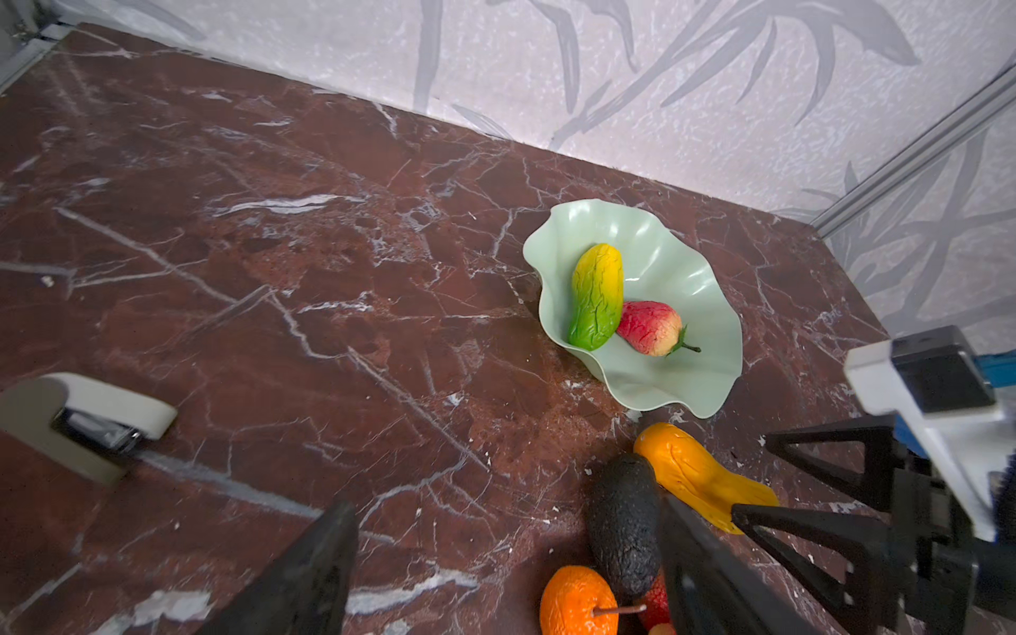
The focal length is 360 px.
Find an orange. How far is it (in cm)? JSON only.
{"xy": [577, 591], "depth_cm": 21.7}
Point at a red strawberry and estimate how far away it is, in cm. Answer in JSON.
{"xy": [651, 329], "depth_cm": 34.8}
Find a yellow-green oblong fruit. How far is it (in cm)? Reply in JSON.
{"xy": [598, 279], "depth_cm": 34.3}
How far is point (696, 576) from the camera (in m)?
0.07
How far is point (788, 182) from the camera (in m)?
0.66
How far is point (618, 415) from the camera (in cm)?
33.4
